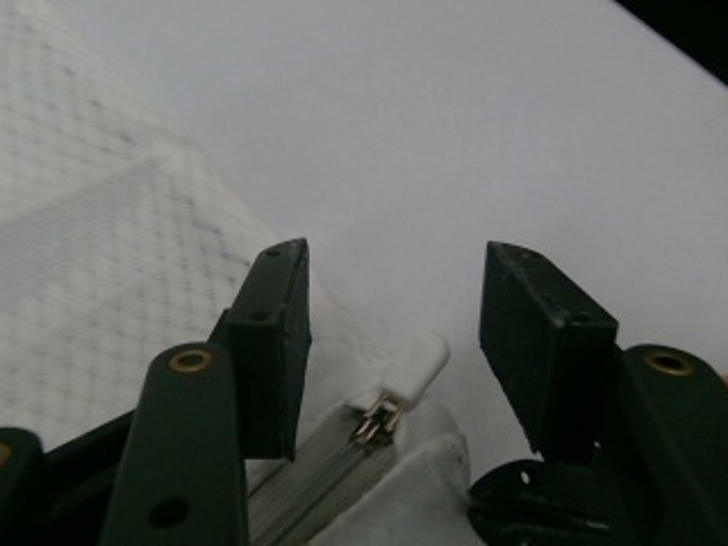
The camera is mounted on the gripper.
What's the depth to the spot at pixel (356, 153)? 7.4 inches
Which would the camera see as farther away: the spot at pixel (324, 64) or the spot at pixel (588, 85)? the spot at pixel (588, 85)
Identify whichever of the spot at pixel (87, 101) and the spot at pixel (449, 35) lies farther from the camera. the spot at pixel (449, 35)
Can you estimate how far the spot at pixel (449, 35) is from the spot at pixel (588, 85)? 3.0 inches
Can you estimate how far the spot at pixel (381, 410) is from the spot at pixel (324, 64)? 6.3 inches
